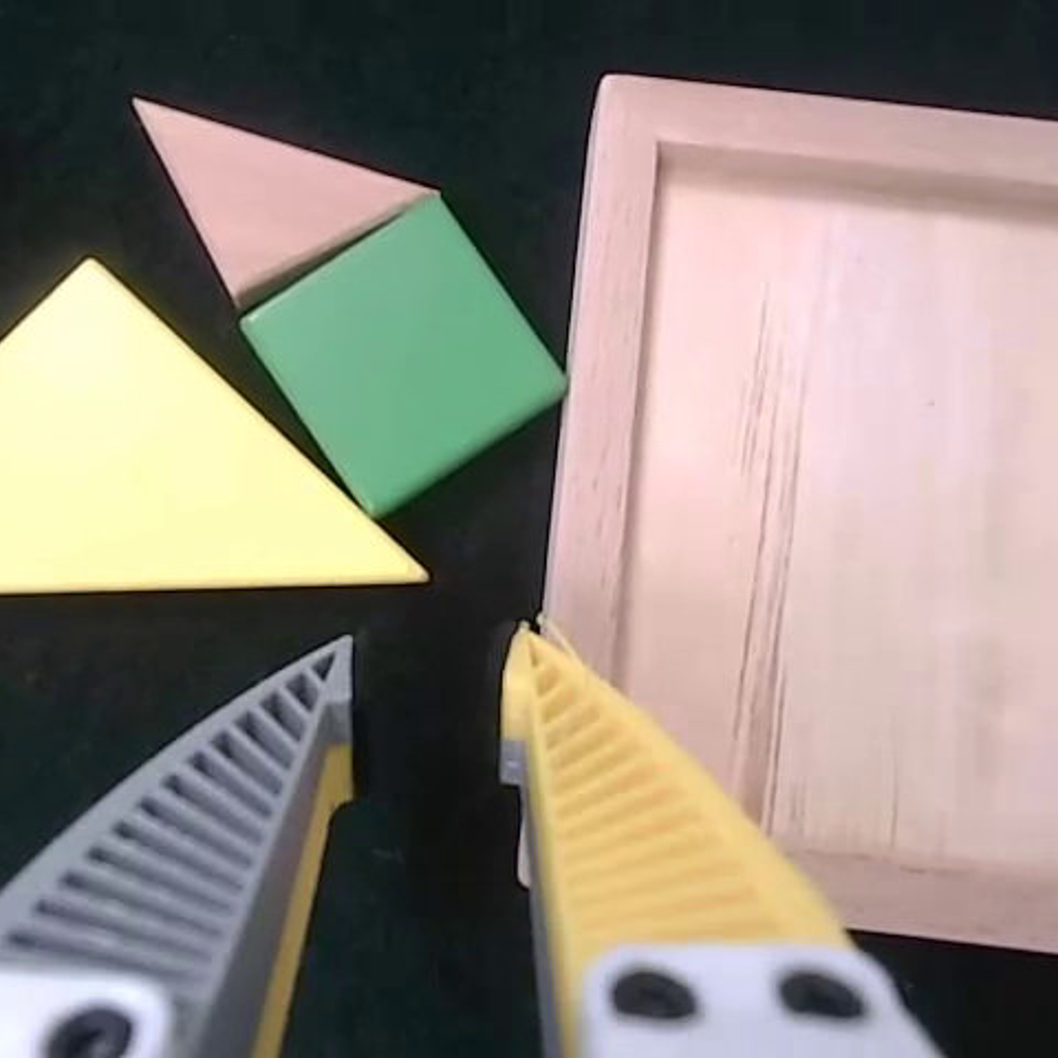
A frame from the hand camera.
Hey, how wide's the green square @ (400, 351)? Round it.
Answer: around 4 centimeters
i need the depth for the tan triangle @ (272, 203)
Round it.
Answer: around 16 centimeters
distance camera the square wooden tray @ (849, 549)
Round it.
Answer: around 16 centimeters
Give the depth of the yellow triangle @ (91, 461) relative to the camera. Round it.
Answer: around 16 centimeters
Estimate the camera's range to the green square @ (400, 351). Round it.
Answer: around 15 centimeters
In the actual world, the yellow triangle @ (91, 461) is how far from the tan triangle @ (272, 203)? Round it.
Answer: around 5 centimeters
